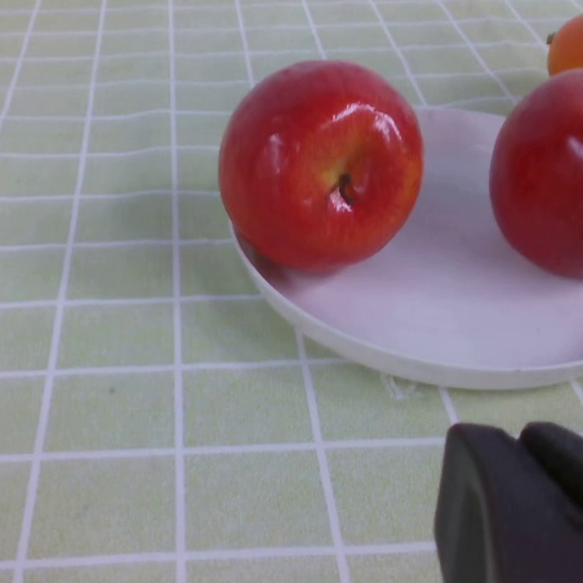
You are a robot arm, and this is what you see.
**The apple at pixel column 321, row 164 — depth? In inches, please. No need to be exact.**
11 in, roughly.

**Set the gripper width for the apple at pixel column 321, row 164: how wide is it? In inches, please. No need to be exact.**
About 3 in, judging by the image.

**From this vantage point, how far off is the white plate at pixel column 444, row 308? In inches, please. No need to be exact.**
It's about 12 in away.

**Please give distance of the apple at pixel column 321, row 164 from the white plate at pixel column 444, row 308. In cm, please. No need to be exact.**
Approximately 8 cm.

